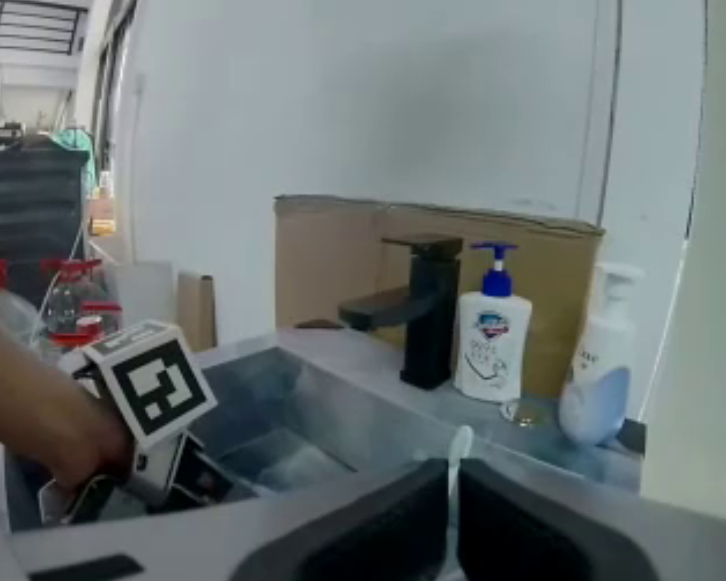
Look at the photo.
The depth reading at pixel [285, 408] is 51.9 cm.
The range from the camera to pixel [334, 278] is 61.5 cm.
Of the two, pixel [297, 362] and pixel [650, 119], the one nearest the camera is pixel [650, 119].
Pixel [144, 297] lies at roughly 108.6 cm from the camera.
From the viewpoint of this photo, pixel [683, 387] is 42.8 cm away.
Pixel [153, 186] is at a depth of 137.3 cm.
